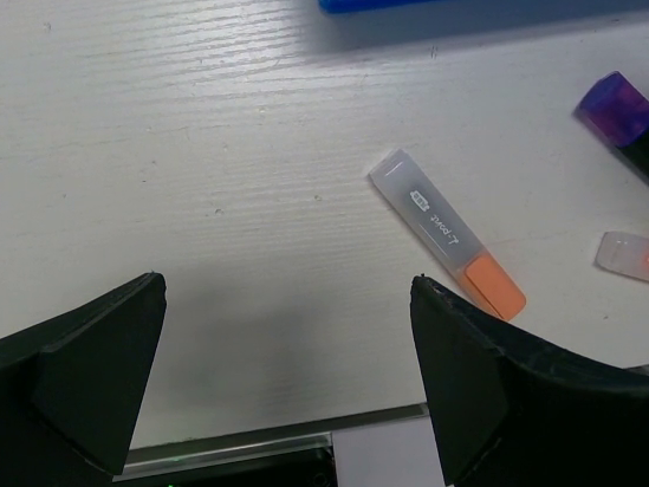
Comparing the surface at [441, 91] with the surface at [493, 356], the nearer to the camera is the surface at [493, 356].
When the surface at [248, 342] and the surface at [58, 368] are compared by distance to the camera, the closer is the surface at [58, 368].
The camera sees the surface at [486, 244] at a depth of 272 millimetres.
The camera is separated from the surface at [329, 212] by 257 millimetres.
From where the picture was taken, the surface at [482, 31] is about 247 millimetres away.
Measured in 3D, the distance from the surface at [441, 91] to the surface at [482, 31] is 38 millimetres.
